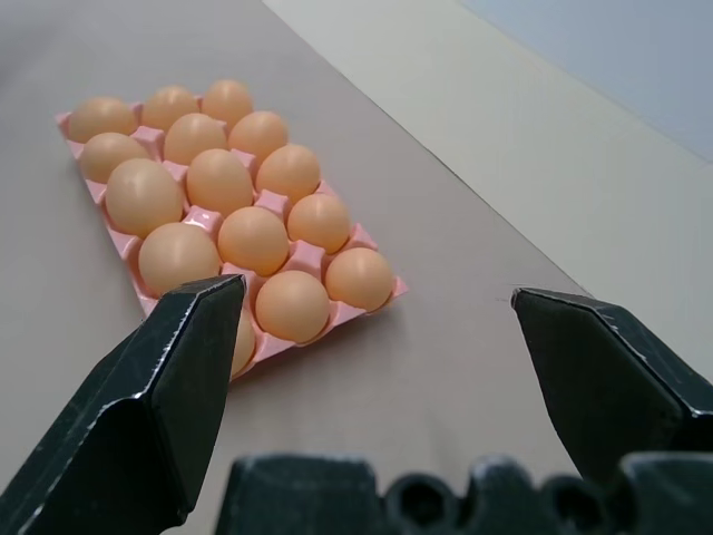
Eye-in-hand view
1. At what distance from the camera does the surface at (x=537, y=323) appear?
0.091 m.
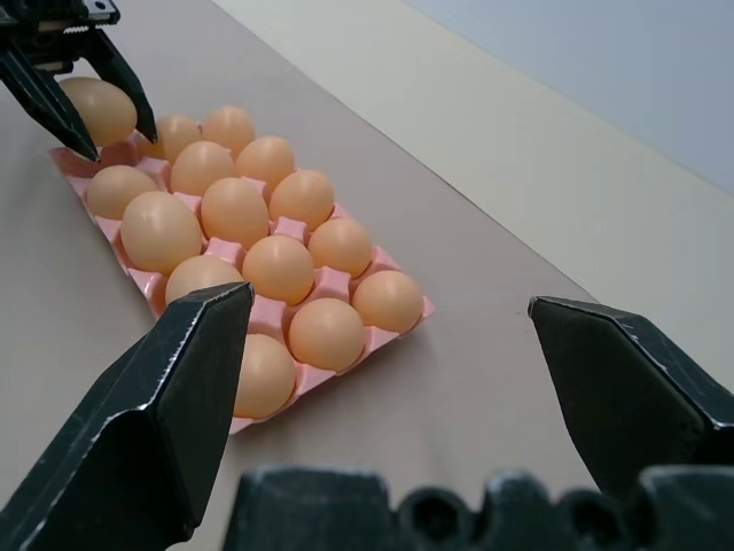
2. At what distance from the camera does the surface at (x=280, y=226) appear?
0.283 m.
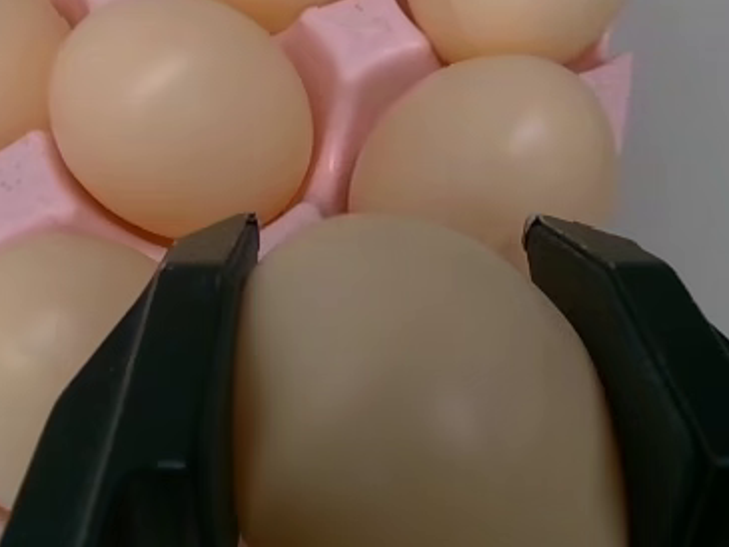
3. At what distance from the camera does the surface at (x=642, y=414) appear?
0.071 m.
